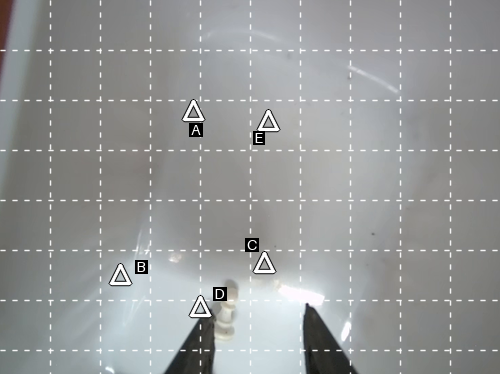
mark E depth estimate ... 0.122m
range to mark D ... 0.135m
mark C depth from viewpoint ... 0.131m
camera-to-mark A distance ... 0.123m
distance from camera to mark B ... 0.129m
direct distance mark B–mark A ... 0.093m
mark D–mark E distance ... 0.106m
